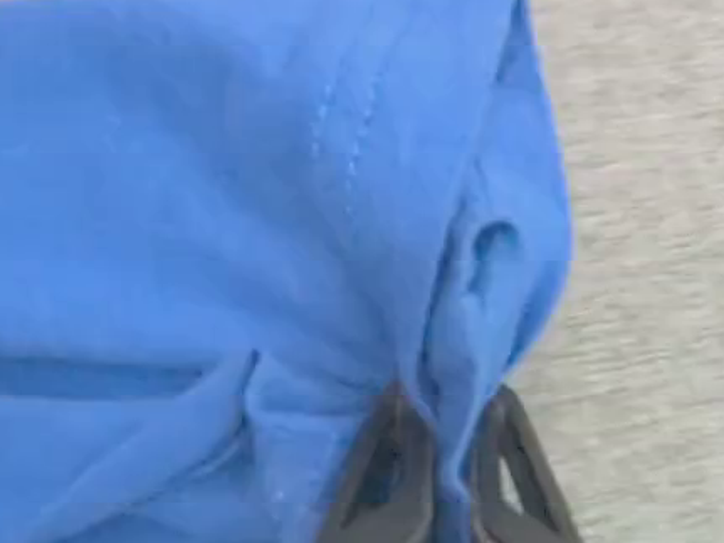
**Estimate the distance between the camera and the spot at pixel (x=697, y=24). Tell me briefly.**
It's 14 cm away.

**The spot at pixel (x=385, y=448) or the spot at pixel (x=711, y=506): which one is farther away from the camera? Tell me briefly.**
I think the spot at pixel (x=711, y=506).

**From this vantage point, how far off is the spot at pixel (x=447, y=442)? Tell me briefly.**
Somewhere near 9 cm.

